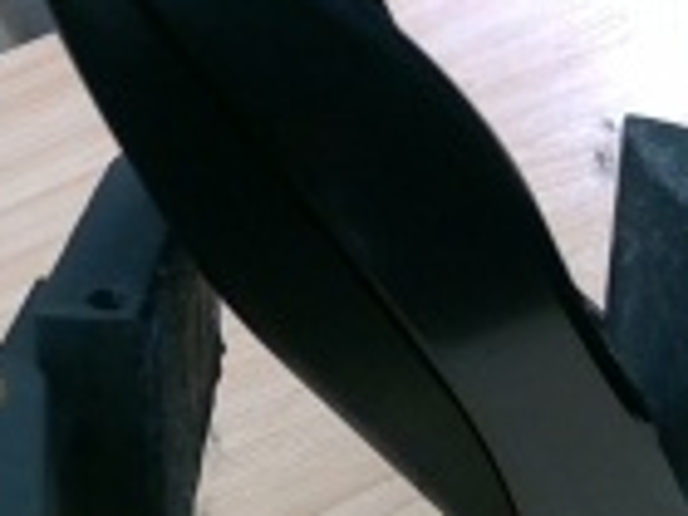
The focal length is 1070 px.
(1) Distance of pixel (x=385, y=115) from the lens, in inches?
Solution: 3.0 in
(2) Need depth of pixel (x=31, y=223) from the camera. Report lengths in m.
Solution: 0.436 m
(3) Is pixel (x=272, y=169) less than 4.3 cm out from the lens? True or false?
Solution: False
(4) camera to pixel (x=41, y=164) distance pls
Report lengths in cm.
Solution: 46.6 cm
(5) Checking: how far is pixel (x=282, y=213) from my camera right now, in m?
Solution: 0.078 m
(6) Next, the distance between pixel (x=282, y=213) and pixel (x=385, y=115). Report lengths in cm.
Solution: 1.1 cm
